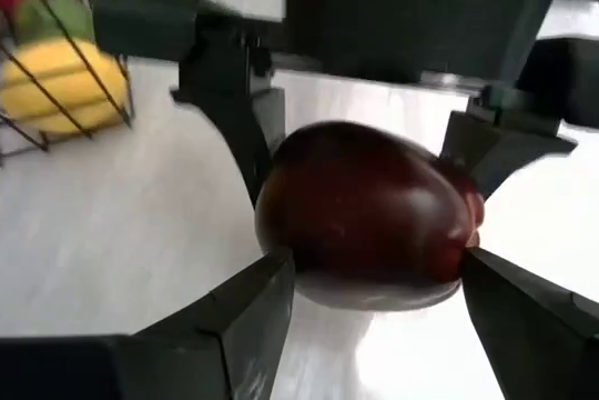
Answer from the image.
| gripper tip distance to the dark red fruit | 0.6 inches |
